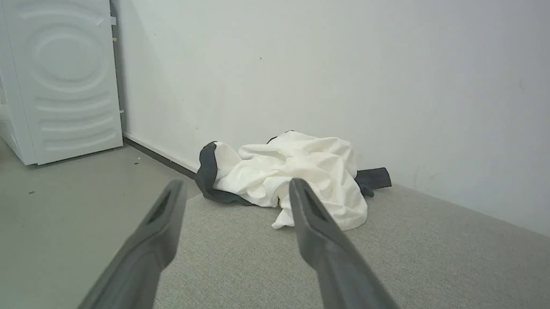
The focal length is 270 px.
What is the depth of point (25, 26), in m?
1.028
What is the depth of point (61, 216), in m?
0.994
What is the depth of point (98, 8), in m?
1.188
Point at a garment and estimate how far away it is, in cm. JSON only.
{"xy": [245, 175], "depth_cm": 43.5}
